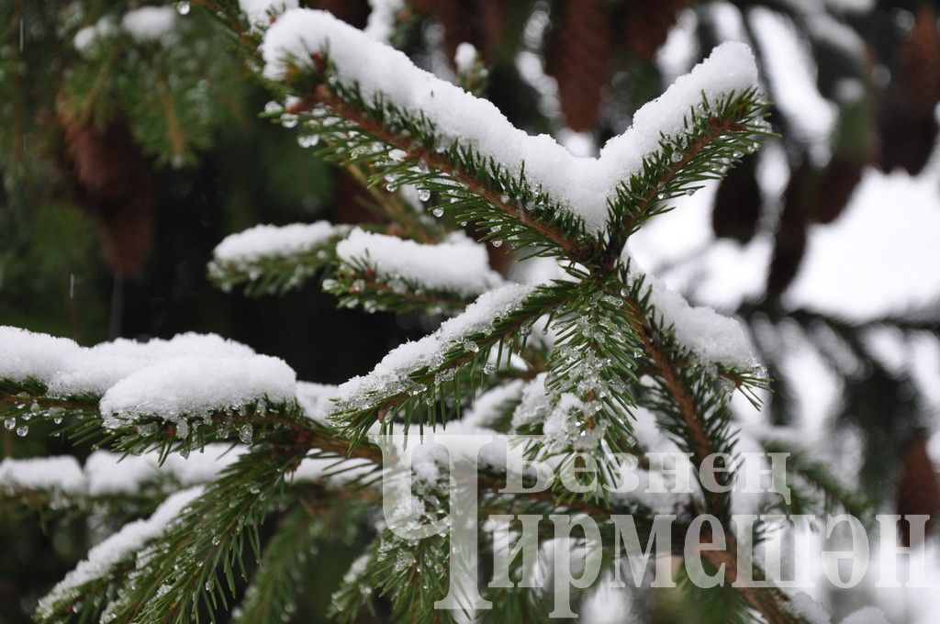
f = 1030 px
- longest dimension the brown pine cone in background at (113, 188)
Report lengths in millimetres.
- 107 mm
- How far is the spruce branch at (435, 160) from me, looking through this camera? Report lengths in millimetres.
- 340 mm
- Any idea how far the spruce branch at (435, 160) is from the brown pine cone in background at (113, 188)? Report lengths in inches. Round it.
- 18 in
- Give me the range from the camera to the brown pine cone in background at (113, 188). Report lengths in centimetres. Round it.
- 73 cm
